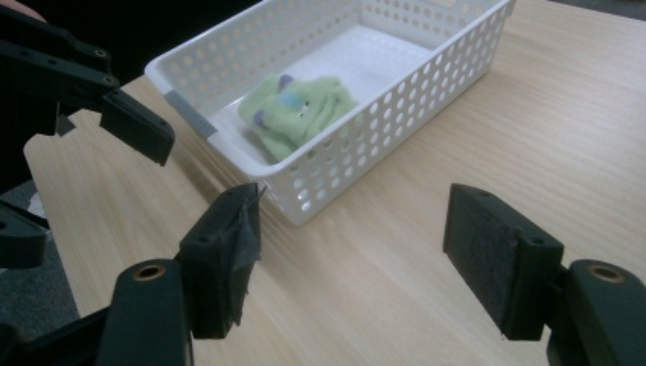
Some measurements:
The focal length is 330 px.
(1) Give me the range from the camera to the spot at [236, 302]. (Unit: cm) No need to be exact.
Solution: 7
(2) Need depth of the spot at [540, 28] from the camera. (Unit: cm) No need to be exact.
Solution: 37
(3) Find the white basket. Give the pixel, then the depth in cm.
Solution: [381, 144], 28 centimeters
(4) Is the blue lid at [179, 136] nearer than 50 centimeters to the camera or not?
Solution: blue lid not visible
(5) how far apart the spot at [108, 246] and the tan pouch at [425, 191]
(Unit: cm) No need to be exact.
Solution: tan pouch not found
